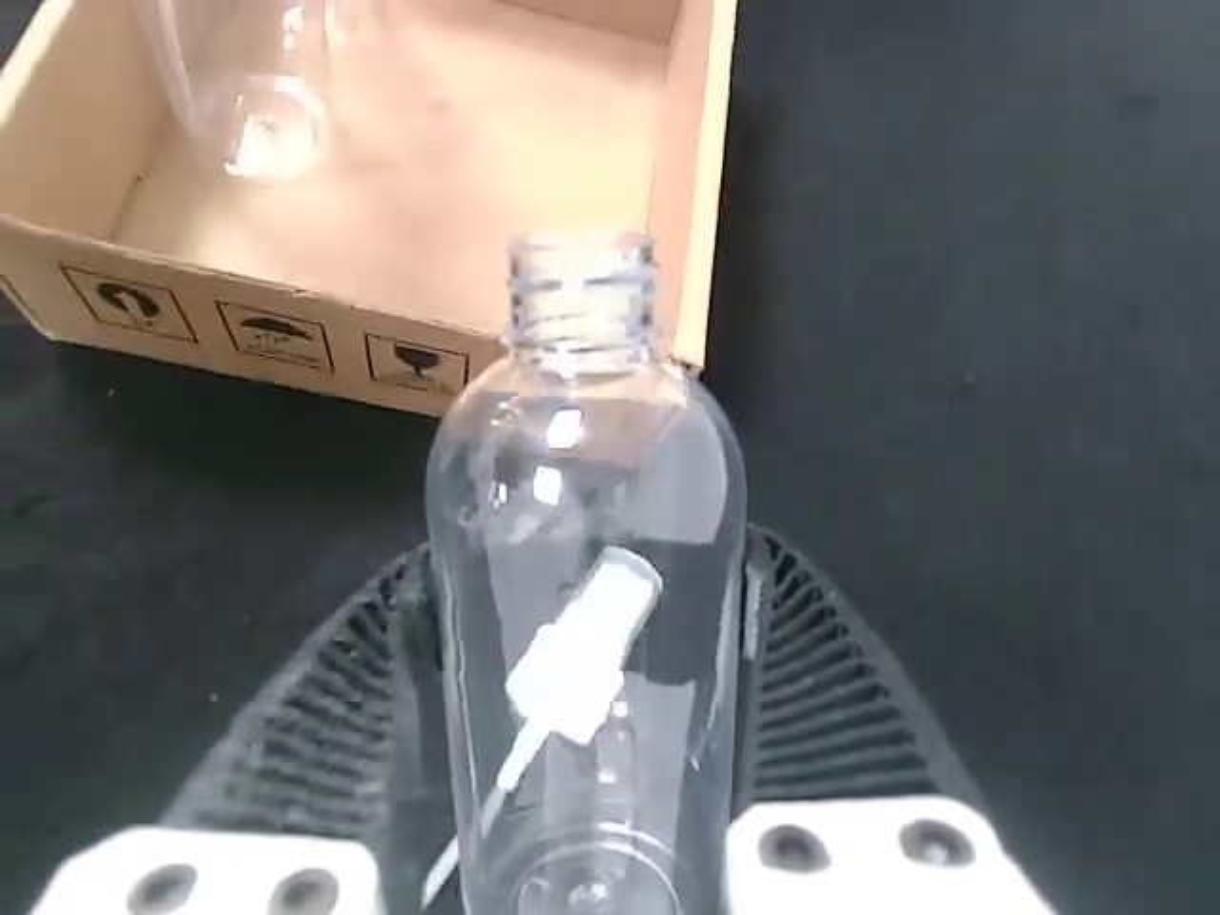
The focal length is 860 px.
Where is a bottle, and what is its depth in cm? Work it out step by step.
Location: (586, 475)
Endpoints: (433, 573), (740, 573)
Size in pixels = 740 − 433 = 307 px
Physical size ≈ 4.0 cm
Depth = focal length × physical size / size in pixels = 860 × 4.0 / 307 = 11.2 cm
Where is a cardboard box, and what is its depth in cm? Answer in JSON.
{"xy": [519, 115], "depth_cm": 25.6}
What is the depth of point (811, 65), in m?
0.290
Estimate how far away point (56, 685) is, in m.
0.183
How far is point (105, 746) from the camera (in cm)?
18.1
